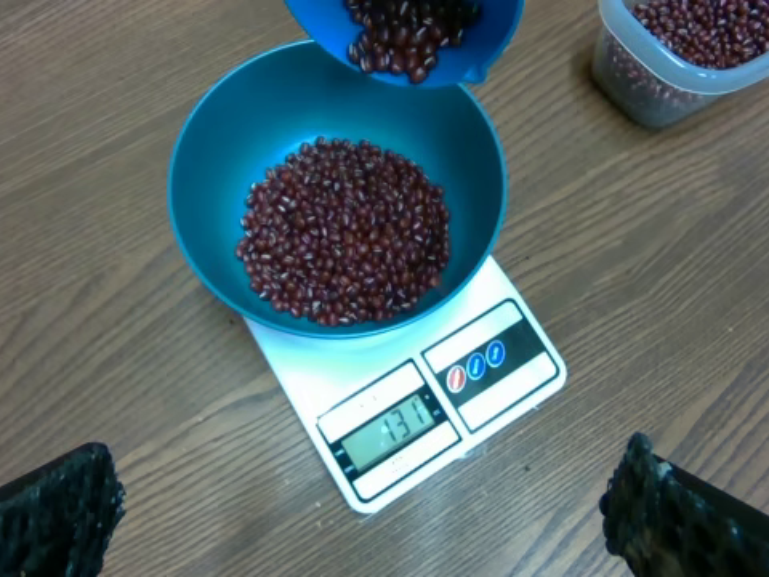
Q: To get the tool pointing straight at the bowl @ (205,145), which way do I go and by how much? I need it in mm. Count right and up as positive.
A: [-91, 19]
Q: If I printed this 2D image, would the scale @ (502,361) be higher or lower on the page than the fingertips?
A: higher
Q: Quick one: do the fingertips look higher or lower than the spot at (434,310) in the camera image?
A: lower
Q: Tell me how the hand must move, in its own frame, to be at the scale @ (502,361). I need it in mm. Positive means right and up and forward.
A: [78, -106, 195]
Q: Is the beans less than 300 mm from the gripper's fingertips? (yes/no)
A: yes
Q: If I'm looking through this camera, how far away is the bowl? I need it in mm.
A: 282
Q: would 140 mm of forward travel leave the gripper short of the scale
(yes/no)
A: yes
